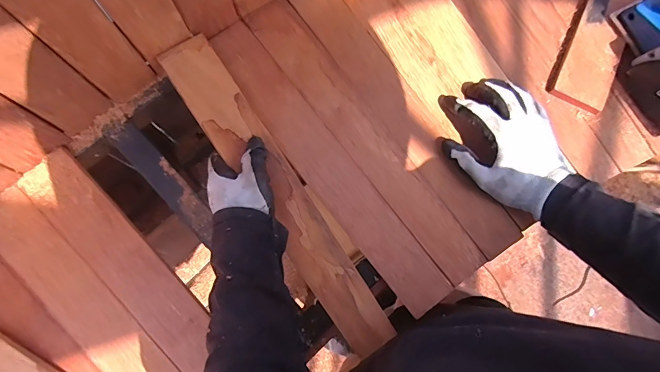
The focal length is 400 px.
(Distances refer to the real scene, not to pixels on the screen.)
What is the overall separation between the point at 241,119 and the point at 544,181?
1.126 feet

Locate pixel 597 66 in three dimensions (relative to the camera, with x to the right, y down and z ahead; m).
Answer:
(0.333, -0.148, 0.494)

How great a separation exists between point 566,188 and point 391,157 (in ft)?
0.610

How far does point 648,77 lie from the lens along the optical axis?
466mm

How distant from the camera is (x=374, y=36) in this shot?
512 millimetres

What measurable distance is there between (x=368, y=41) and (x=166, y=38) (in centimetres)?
24.8

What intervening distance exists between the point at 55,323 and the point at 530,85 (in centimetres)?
62.3

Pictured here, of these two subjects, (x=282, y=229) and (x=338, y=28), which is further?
(x=338, y=28)

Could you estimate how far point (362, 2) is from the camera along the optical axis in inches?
20.66

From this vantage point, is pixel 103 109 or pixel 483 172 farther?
pixel 103 109

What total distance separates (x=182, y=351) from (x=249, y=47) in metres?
0.370

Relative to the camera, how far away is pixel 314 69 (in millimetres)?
502

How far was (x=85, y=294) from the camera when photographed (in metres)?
0.444

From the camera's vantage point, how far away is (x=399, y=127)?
485mm

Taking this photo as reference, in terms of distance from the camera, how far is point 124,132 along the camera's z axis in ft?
1.627

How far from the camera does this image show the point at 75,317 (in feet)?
1.437

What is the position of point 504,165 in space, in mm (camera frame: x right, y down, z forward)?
(187, -22, 424)

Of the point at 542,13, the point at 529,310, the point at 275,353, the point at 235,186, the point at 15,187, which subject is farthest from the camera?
the point at 529,310

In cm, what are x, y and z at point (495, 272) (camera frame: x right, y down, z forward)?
(53.6, 27.9, 128.2)

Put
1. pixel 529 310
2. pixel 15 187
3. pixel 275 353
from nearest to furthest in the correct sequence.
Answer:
pixel 275 353 → pixel 15 187 → pixel 529 310

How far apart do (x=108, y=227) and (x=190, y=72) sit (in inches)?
8.09

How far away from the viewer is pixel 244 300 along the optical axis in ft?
1.169

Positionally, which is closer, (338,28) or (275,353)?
(275,353)
